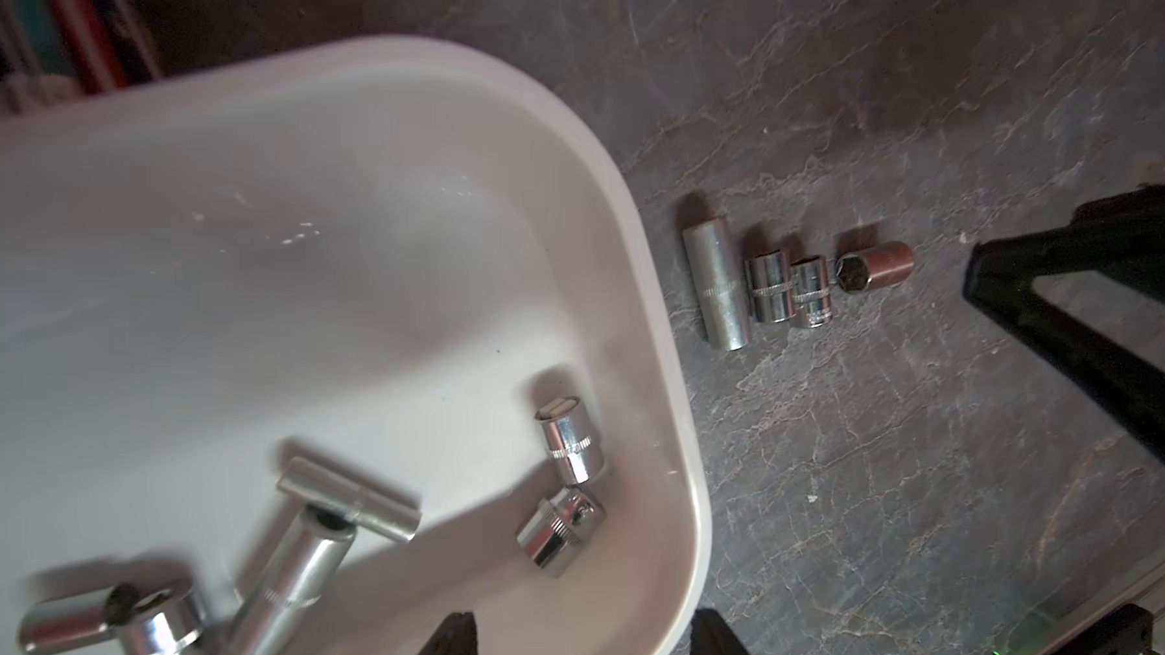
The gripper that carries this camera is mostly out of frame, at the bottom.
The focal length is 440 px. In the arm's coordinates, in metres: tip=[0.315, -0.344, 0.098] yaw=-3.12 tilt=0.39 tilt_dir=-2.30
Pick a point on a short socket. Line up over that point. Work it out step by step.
Short socket: at (570, 435)
Spot straight below the gripper: (525, 482)
Gap right in the image ≈ 0.016 m
Gap up in the image ≈ 0.020 m
Image right, in the arm's axes = (cos(yaw), sin(yaw)) = (cos(-3.12), sin(-3.12)) = (-1.000, -0.022)
Image up, in the arm's axes = (-sin(yaw), cos(yaw)) = (0.022, -1.000)
Move = gap right × image right + gap up × image up = 0.016 × (-1.000, -0.022) + 0.020 × (0.022, -1.000) = (-0.016, -0.020) m
Target = tip + move = (0.315, -0.344) + (-0.016, -0.020) = (0.299, -0.364) m
Distance to move = √((-0.016)² + (-0.020)²) = 0.026 m
Lined up to begin with (within 0.02 m)? 0.026 ≥ 0.02, so no
